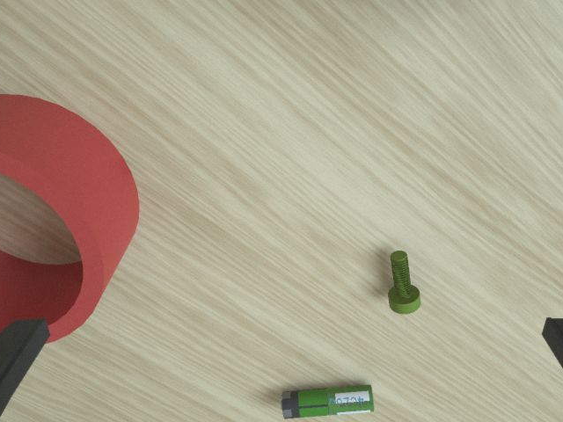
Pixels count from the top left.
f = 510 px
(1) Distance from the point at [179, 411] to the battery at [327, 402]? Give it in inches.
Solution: 3.5 inches
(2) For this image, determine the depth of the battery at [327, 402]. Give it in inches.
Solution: 10.8 inches
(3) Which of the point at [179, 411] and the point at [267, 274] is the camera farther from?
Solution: The point at [179, 411]
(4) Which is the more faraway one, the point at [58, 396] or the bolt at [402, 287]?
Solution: The point at [58, 396]
